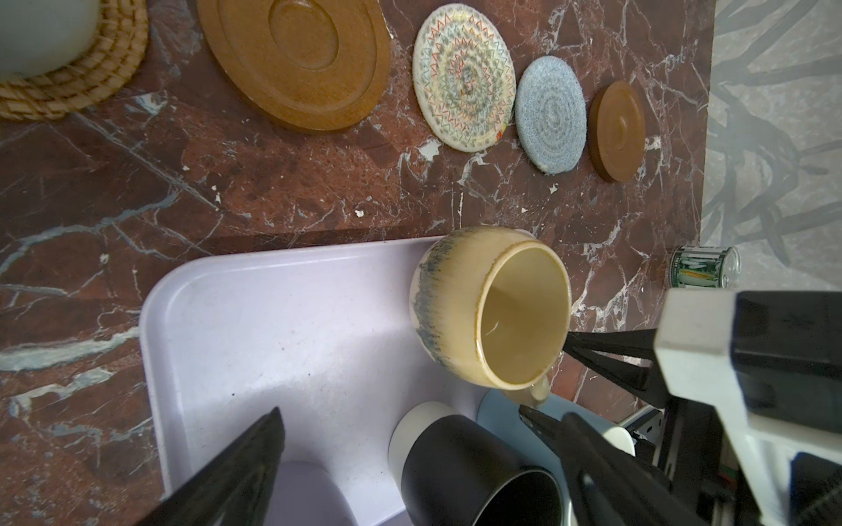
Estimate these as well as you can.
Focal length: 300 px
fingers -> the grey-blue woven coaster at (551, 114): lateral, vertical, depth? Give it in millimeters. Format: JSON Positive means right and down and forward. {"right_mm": 135, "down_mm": -78, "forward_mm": 268}
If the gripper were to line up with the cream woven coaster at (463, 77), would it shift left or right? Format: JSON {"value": "right"}
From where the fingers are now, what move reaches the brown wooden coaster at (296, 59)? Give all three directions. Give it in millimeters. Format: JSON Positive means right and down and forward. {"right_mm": -75, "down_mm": -110, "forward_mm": 152}
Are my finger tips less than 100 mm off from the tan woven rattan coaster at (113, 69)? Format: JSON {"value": false}
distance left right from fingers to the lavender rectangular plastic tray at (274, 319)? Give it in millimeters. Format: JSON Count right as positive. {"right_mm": -93}
